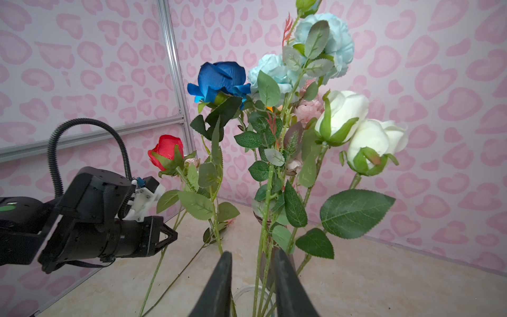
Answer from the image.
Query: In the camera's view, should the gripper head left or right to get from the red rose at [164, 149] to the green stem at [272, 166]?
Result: right
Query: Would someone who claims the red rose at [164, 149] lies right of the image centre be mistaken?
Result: yes
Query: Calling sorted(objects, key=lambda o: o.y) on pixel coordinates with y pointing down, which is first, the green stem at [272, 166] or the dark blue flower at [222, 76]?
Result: the dark blue flower
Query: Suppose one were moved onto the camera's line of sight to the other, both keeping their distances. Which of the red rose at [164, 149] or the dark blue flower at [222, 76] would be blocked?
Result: the red rose
